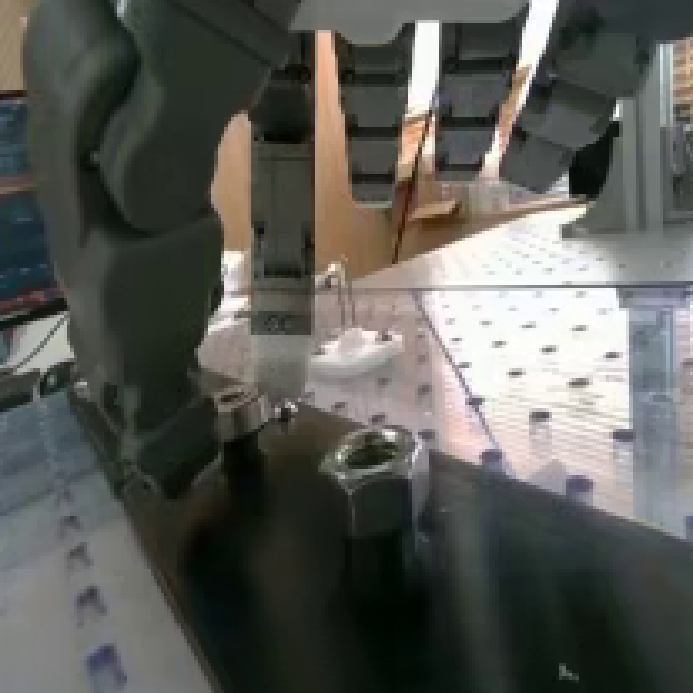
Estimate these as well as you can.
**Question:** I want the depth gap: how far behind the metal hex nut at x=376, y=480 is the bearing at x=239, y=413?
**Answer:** Approximately 2.2 inches

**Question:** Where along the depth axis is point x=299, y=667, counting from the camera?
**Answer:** Approximately 2.9 inches

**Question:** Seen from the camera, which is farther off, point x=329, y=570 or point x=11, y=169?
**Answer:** Point x=11, y=169

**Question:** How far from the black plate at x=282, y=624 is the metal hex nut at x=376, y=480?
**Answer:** Approximately 1.1 inches

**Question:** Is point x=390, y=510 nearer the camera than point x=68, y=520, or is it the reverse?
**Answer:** Point x=390, y=510

